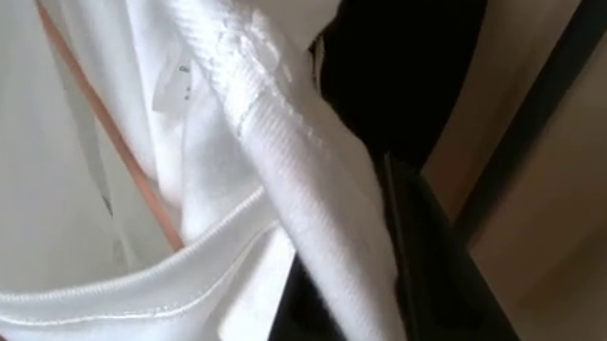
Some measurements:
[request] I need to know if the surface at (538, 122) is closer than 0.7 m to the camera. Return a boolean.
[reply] True
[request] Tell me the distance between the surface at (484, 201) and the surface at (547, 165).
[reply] Approx. 0.368 m.
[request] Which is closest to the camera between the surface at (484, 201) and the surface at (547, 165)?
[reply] The surface at (484, 201).
